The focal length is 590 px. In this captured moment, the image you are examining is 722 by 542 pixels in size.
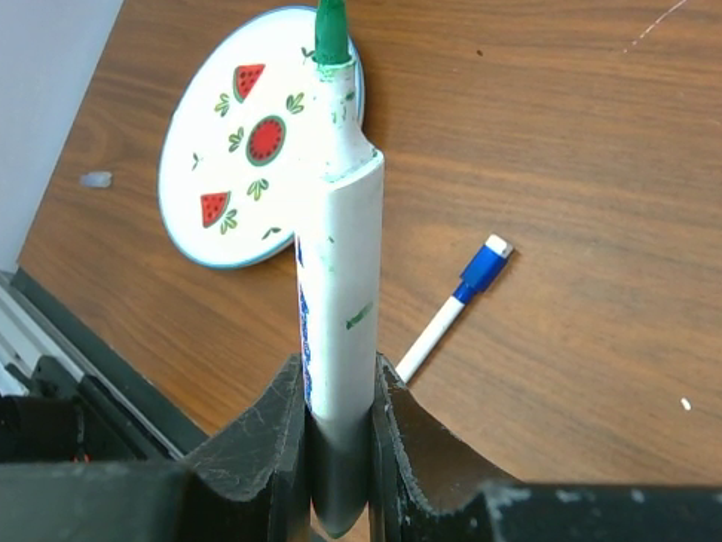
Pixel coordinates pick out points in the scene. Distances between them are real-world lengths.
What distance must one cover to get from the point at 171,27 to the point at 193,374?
14.07 inches

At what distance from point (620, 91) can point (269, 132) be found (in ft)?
0.81

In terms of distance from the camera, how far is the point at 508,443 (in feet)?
0.97

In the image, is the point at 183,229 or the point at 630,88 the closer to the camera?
the point at 630,88

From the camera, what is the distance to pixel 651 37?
0.31 metres

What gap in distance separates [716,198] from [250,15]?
40.1 cm

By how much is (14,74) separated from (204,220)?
13.64 inches

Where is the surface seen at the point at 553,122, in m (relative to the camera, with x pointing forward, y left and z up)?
(0.326, -0.105, 0.081)

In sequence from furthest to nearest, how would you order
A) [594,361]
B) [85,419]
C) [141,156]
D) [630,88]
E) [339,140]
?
[141,156], [85,419], [630,88], [594,361], [339,140]

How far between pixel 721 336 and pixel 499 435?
0.11 m

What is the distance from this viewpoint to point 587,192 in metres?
0.30

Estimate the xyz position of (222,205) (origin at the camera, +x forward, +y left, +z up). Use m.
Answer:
(0.458, 0.109, 0.051)

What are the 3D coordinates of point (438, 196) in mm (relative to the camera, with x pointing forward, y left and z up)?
(357, -47, 45)

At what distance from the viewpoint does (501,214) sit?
330 mm

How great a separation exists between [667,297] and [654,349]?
2.5cm

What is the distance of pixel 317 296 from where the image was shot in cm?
8.9

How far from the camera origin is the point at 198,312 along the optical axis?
18.01 inches

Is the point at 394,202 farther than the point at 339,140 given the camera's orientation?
Yes

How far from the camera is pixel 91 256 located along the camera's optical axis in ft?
1.88

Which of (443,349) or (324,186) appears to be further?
(443,349)

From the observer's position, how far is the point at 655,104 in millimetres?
297

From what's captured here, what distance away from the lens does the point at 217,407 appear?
1.383 feet

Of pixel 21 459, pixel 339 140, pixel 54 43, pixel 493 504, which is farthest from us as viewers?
pixel 54 43
